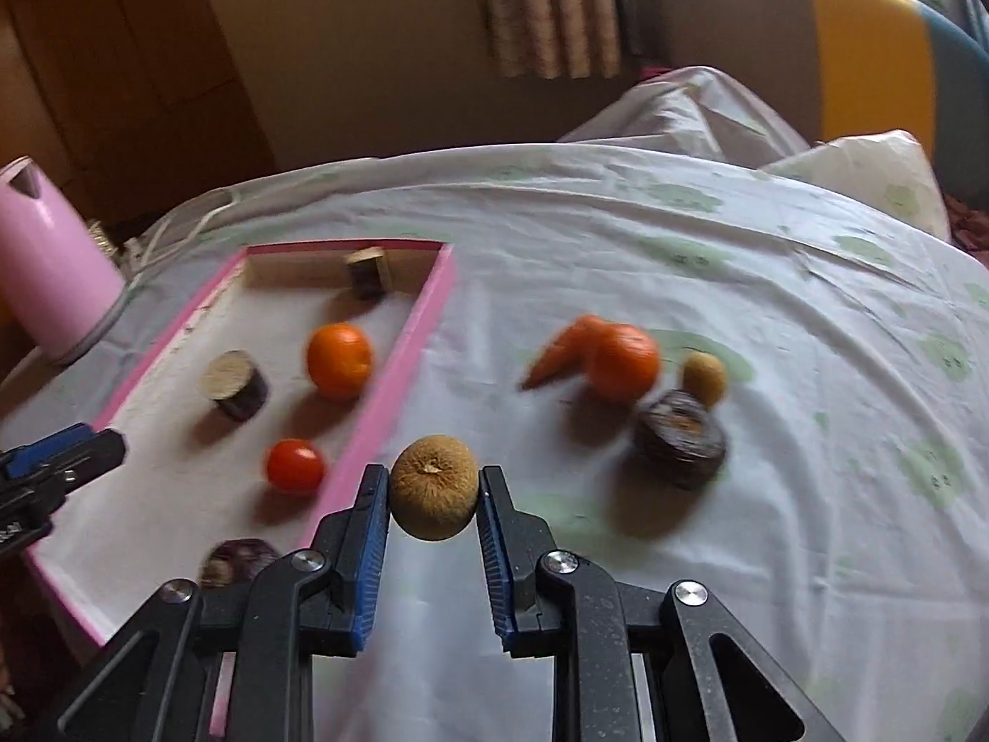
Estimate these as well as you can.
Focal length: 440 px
Would you mind estimating how wide the brown kiwi at x=434, y=496 is?
A: 2.8 in
B: 1.6 in
C: 4.9 in
D: 0.9 in
=> D: 0.9 in
Which one's nearer, the brown kiwi at x=434, y=496 or the red tomato at x=294, y=466?
A: the brown kiwi
B: the red tomato
=> A: the brown kiwi
Please tell me the depth of the small kiwi at x=704, y=377 as seen from the camera.
A: 23.2 in
B: 6.9 in
C: 12.6 in
D: 3.8 in
=> B: 6.9 in
Give me the depth of the carrot at x=559, y=351.
A: 18.4 in
B: 8.6 in
C: 84.5 in
D: 39.4 in
=> B: 8.6 in
depth from camera for the pink-rimmed tray at x=413, y=351
A: 15.5 in
B: 9.3 in
C: 5.5 in
=> B: 9.3 in
